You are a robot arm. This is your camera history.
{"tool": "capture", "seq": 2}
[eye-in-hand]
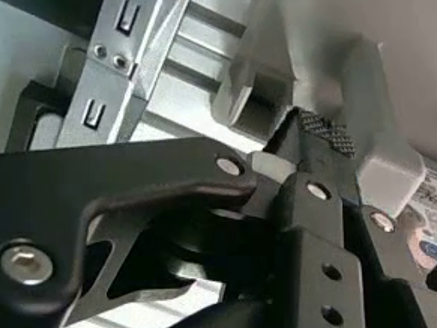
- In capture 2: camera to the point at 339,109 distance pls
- 375 mm
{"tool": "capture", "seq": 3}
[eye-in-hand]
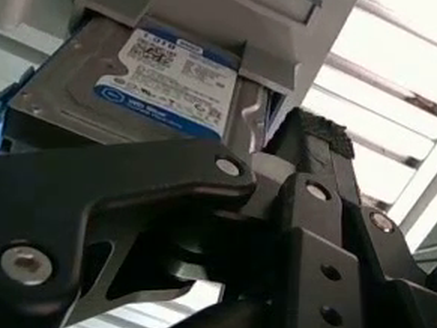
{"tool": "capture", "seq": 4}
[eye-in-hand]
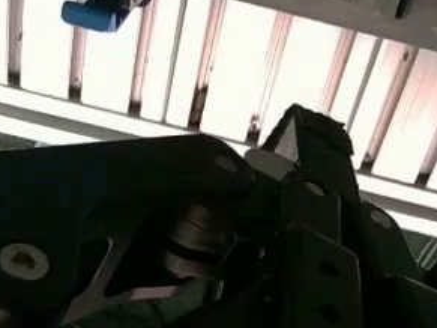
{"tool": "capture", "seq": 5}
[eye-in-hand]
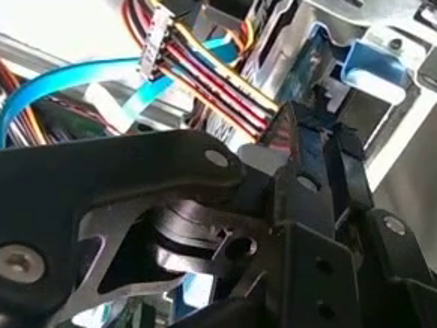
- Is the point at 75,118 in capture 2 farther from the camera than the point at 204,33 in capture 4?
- No
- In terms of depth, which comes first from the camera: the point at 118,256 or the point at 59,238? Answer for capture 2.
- The point at 59,238
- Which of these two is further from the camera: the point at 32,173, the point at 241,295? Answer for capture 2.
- The point at 241,295
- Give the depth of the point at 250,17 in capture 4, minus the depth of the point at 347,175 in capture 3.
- 221 mm
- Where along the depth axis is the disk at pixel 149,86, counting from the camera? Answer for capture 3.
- 281 mm
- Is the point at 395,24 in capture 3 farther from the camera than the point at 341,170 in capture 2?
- Yes
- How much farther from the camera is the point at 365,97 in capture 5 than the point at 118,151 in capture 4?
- 57 mm
